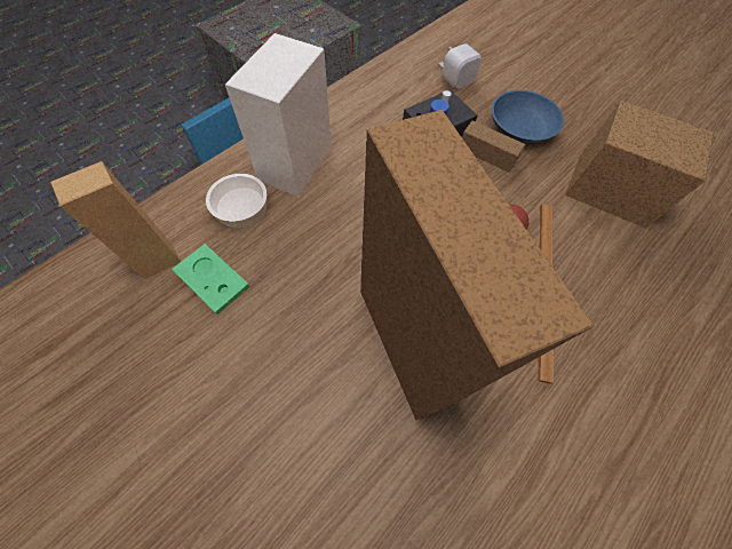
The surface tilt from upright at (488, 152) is 0 deg.
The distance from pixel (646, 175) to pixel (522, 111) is 0.189 metres.
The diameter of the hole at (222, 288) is 0.010 metres.
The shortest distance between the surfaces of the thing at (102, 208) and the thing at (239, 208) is 0.051 metres.
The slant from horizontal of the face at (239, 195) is 1 deg.
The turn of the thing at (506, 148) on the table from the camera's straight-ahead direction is 60 deg.
